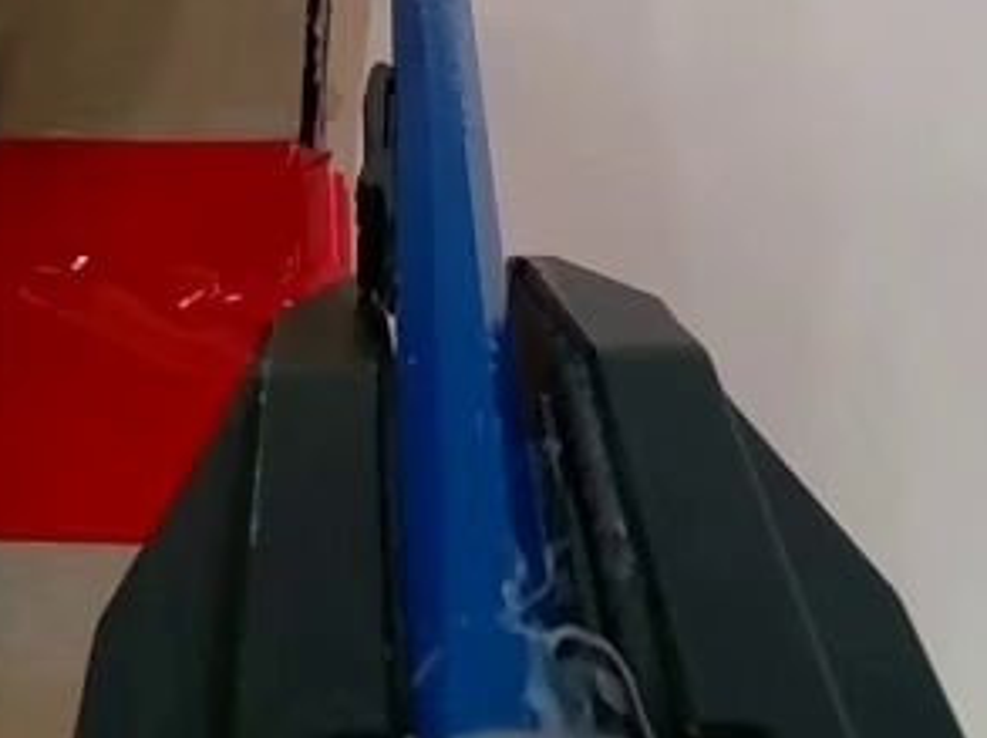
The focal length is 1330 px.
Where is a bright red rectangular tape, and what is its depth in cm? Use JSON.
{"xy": [58, 304], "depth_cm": 14.6}
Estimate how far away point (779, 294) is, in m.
0.20
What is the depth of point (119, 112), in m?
0.15
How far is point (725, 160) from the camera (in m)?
0.20
